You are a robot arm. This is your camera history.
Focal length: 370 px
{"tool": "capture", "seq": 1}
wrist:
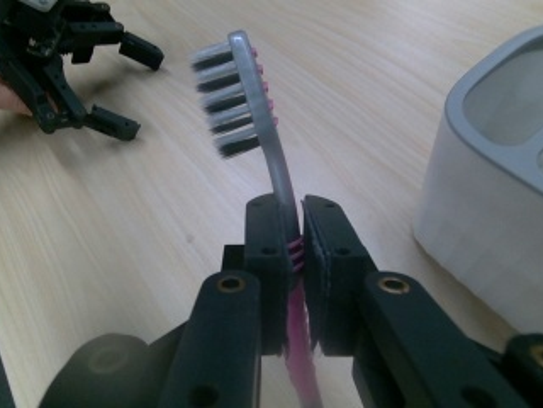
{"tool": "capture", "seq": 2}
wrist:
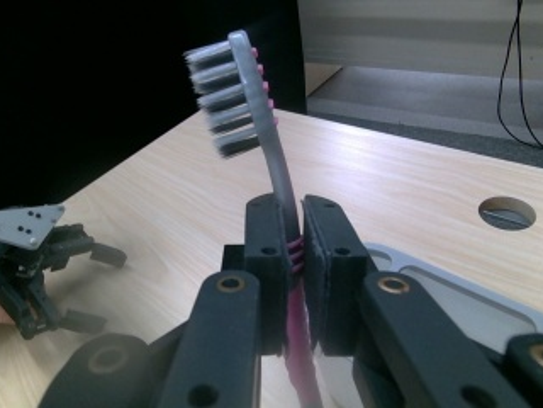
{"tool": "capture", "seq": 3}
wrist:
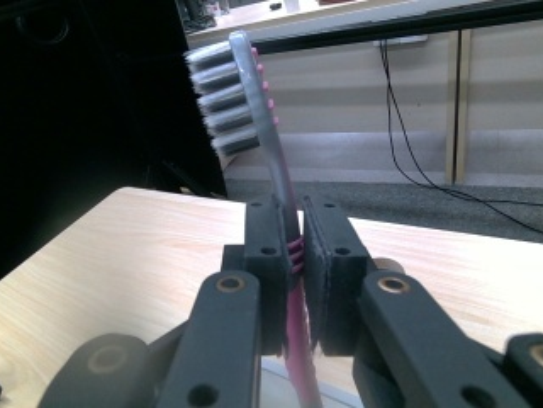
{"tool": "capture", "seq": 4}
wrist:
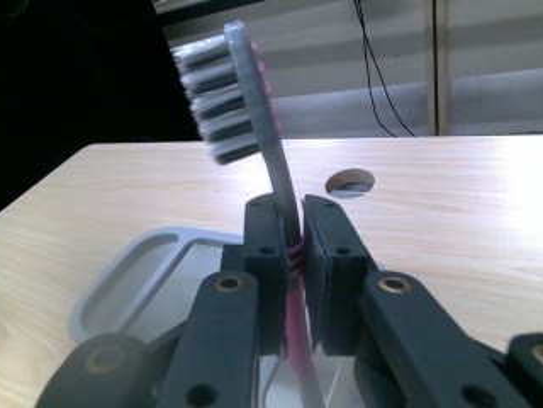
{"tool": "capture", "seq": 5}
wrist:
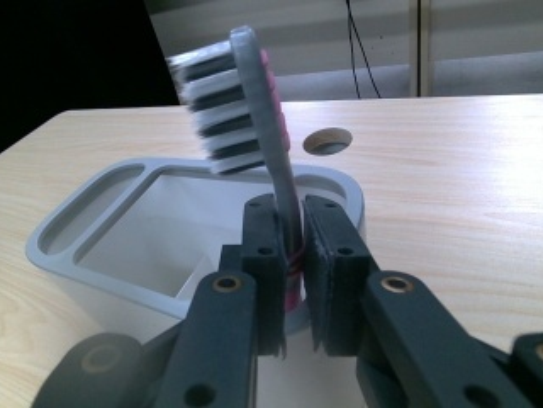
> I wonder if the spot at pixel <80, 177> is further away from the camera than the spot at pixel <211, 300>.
Yes.
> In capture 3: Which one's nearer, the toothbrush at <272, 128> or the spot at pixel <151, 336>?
The toothbrush at <272, 128>.
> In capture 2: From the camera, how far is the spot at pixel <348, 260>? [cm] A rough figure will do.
8 cm.
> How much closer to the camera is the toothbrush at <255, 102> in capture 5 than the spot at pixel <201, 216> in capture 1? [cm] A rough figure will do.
20 cm.
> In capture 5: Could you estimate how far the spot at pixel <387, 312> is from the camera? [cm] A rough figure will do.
6 cm.
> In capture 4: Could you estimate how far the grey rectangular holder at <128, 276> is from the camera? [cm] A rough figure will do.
21 cm.
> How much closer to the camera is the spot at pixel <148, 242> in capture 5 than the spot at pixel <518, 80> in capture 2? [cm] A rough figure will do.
109 cm.
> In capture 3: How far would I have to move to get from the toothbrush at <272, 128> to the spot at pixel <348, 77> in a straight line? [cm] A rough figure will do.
140 cm.
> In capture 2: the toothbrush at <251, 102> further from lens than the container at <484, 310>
No.
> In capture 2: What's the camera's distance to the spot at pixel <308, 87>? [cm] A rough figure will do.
209 cm.
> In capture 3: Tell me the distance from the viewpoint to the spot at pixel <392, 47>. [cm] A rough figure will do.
125 cm.
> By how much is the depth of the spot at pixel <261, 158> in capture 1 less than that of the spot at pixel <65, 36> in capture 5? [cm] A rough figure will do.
109 cm.
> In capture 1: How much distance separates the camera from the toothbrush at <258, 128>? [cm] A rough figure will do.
9 cm.
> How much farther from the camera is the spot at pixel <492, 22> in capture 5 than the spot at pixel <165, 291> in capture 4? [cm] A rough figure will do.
96 cm.
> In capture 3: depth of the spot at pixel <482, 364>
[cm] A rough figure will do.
5 cm.
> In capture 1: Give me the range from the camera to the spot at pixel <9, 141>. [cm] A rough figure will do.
36 cm.
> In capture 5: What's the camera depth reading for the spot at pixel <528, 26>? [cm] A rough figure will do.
112 cm.
